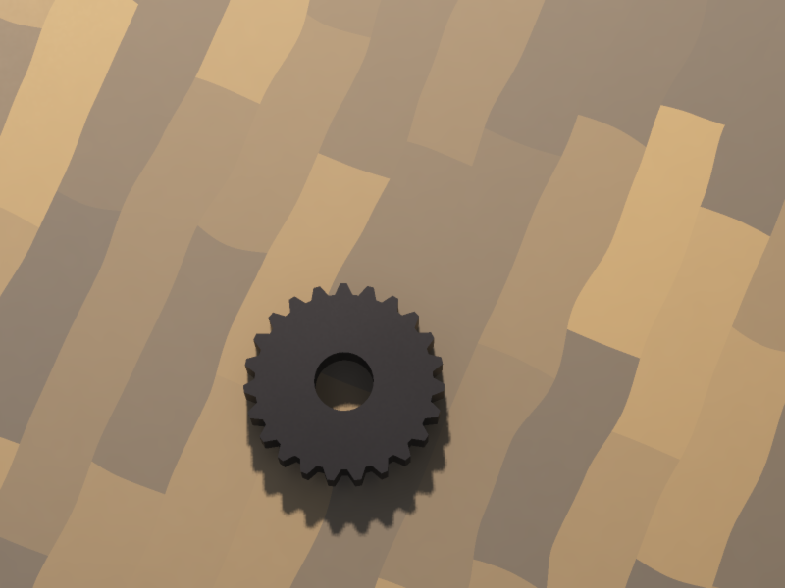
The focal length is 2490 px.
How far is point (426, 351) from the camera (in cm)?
55.2
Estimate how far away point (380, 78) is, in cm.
57.6
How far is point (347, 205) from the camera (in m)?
0.569
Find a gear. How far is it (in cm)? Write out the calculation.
Position in the image: (323, 345)
Opposite edges: (244, 384), (444, 384)
Size in pixels = 444 - 244 = 200 px
Real size ≈ 4.4 cm
Depth = focal length × real size / size in pixels = 2490 × 4.4 / 200 = 54.8 cm
